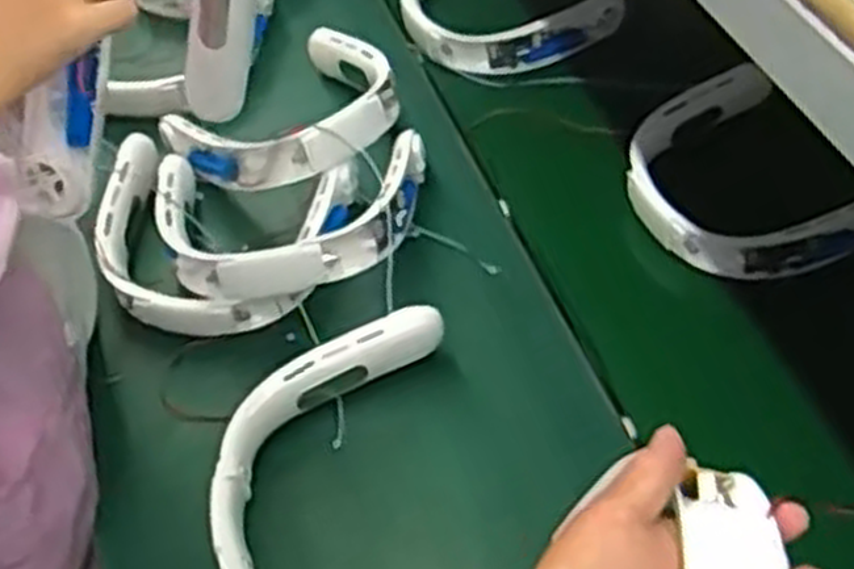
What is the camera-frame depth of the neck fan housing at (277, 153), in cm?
103.3
